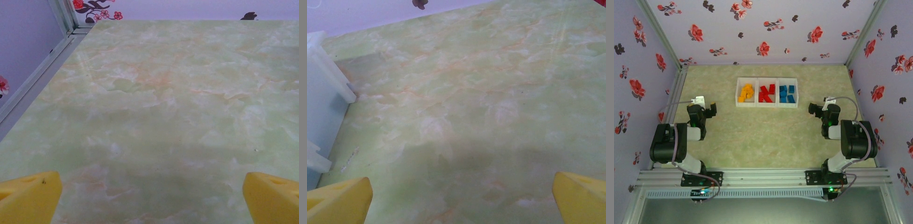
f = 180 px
Along where the gripper points, the separation between its tips and the containers at (x=323, y=93) is 11 cm.
Before approaching the containers at (x=323, y=93), the arm must first move 14 cm to the left and 1 cm up.
